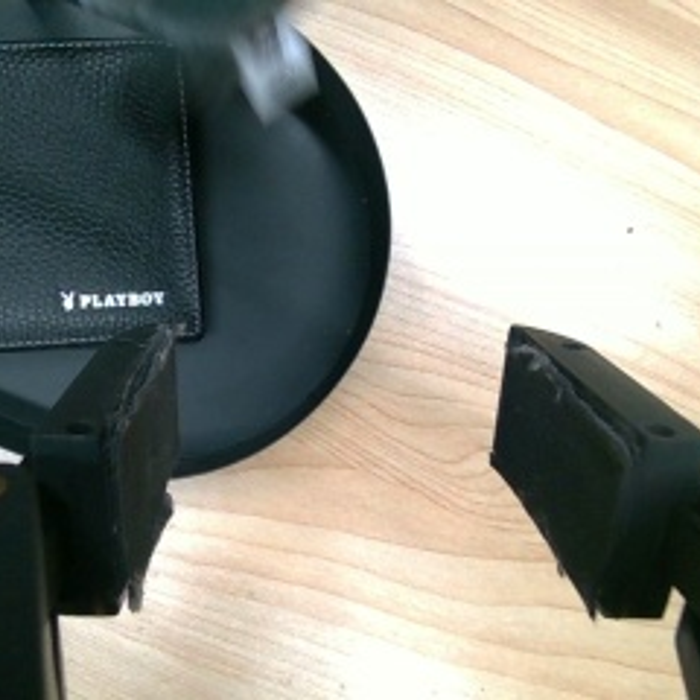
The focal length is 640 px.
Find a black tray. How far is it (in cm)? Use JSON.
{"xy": [290, 188], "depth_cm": 21.9}
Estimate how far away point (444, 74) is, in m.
0.225
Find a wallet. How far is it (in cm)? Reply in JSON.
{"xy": [13, 144], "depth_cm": 19.6}
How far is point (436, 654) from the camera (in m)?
0.223
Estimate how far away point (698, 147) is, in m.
0.229
